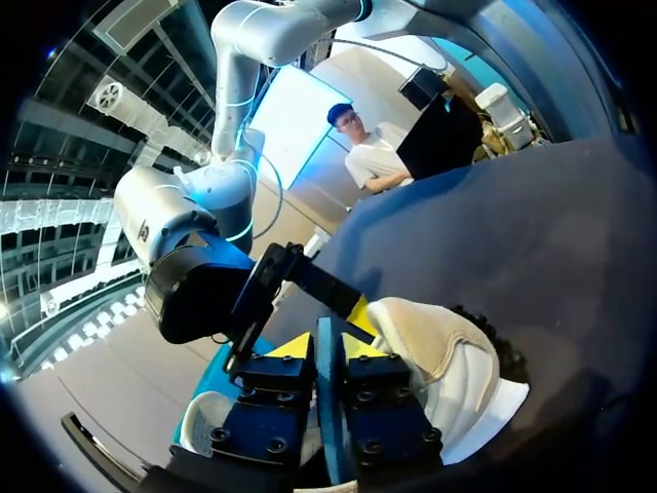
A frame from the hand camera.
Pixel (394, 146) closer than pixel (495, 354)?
nope
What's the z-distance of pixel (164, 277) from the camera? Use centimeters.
10.0
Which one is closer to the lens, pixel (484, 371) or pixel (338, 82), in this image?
pixel (484, 371)
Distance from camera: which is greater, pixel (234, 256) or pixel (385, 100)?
pixel (385, 100)
